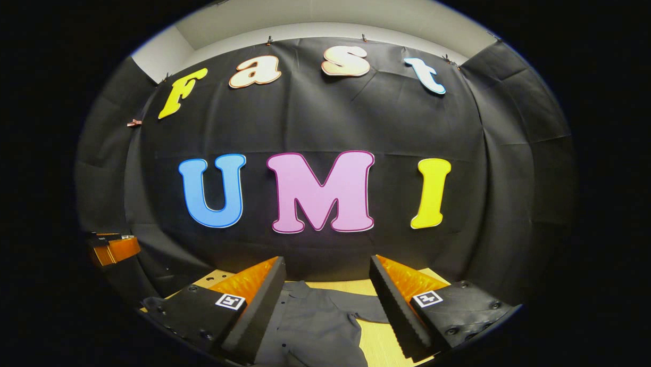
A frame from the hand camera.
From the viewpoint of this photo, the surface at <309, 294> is 48.3 centimetres away.
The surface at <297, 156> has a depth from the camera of 54.2 centimetres.
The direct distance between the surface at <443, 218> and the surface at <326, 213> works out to 52.9 centimetres.
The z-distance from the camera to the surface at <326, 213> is 55.8 centimetres.
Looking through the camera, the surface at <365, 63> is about 59.6 centimetres away.
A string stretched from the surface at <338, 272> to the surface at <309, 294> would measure 17.1 centimetres.
